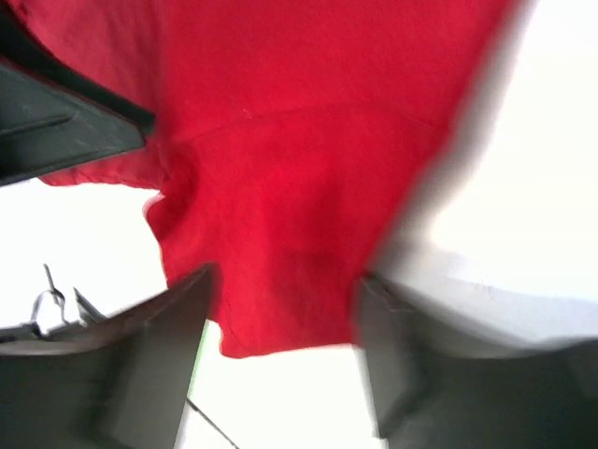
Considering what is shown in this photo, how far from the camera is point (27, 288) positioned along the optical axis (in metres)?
0.795

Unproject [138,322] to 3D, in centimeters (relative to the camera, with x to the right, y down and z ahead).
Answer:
(-3.7, 2.1, 8.5)

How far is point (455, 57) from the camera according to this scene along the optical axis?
0.342 feet

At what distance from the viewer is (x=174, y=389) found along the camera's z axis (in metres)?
0.093

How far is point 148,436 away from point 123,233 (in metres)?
0.331

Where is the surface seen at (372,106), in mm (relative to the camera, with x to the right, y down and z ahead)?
(25, -43, 127)

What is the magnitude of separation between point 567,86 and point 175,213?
209 mm

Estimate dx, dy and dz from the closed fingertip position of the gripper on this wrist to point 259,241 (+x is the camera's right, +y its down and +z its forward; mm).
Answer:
(-13, -11, 32)

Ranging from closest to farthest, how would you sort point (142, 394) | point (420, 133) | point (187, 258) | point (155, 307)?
point (142, 394) → point (155, 307) → point (420, 133) → point (187, 258)

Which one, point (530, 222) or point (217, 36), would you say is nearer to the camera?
point (530, 222)

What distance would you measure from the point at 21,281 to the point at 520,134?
96.5 cm

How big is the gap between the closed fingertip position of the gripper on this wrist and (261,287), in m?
0.039

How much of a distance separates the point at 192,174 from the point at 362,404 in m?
0.156

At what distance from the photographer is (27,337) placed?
20.79 inches

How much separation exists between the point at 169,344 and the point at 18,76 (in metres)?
0.165

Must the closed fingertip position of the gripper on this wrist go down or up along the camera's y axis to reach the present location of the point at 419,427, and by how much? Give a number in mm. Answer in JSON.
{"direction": "down", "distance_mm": 20}

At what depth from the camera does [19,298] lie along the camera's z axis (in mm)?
787

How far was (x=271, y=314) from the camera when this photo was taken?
181 mm

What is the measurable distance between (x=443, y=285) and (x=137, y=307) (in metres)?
0.099

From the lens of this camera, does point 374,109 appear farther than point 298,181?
No

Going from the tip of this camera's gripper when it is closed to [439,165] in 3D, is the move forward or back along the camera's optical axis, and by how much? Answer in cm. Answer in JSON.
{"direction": "back", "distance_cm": 3.0}

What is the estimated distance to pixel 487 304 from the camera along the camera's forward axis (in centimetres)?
11.8

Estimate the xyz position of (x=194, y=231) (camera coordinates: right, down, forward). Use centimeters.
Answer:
(-6.4, 0.1, 22.6)

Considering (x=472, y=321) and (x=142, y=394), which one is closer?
(x=142, y=394)

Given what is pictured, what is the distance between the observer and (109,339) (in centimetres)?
7.2

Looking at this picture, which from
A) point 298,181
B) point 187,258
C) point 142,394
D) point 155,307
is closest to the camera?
point 142,394

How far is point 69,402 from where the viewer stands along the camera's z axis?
0.180 feet
